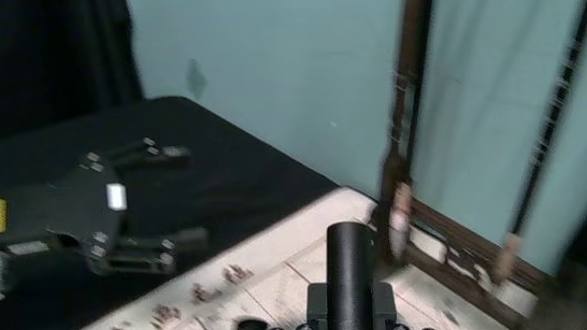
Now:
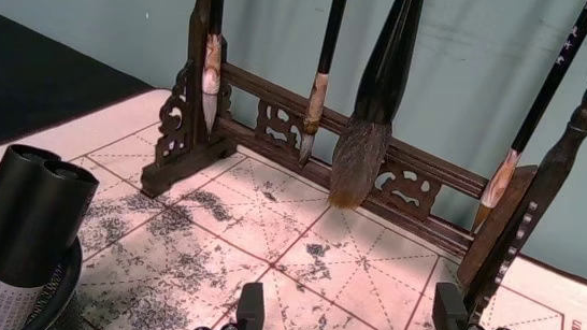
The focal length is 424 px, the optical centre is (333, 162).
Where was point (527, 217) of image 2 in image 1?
out of view
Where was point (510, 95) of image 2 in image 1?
out of view
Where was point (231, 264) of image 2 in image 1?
out of view
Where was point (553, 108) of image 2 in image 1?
out of view
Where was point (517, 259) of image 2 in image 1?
out of view
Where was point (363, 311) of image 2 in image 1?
out of view
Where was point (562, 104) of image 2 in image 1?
out of view
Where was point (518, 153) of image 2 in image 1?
out of view
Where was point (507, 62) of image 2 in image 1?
out of view
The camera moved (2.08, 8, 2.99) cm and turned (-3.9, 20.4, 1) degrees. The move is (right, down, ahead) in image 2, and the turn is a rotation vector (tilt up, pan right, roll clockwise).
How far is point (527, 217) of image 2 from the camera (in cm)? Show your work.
Match in image 1: out of view, so can't triangulate
Depth by eye ≈ 23.5 cm
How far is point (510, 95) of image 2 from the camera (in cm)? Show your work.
Match in image 1: out of view, so can't triangulate
Depth by eye ≈ 33.0 cm
